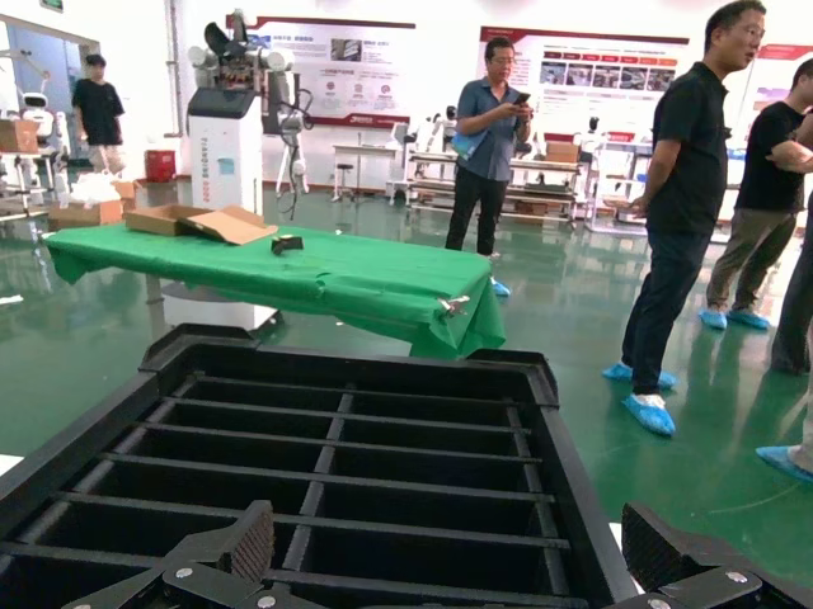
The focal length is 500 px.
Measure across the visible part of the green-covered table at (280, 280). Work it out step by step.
Actual size ≈ 133.5 cm
Edges: (48, 246), (499, 312)
Size in pixels = √((499 − 48)² + (312 − 246)²) = 456 px
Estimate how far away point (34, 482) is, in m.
0.274
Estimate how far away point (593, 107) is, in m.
6.053
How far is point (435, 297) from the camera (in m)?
1.132
